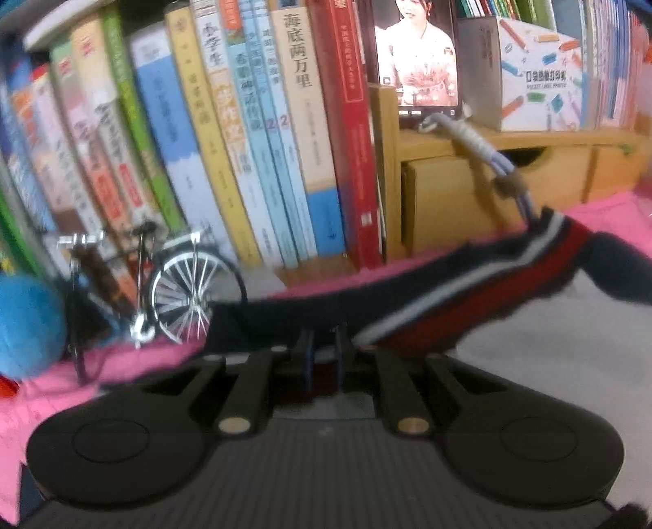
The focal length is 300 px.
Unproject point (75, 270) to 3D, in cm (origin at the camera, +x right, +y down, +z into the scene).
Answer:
(-18.5, 0.5, 16.8)

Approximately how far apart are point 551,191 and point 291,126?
355 mm

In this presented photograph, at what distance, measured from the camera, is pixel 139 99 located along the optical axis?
18.5 centimetres

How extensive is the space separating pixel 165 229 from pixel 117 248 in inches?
1.90

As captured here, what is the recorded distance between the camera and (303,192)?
0.273m

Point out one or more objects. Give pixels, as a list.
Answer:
- model bicycle (163, 293)
- blue plush ball (24, 326)

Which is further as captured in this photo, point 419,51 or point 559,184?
point 559,184

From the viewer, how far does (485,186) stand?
28.6 cm

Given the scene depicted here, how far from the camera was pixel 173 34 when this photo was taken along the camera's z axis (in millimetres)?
166

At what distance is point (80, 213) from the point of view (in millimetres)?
197

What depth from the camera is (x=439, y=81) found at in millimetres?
257

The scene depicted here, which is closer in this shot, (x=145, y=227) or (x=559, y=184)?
(x=145, y=227)

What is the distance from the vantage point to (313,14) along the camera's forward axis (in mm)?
180

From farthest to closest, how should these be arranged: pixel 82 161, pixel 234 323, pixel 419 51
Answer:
1. pixel 419 51
2. pixel 82 161
3. pixel 234 323

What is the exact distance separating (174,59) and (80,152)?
0.109 metres

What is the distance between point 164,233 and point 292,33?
202 millimetres

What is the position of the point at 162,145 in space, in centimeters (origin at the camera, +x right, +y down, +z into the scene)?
(-13.8, -9.9, 21.6)

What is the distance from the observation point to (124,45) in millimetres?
152
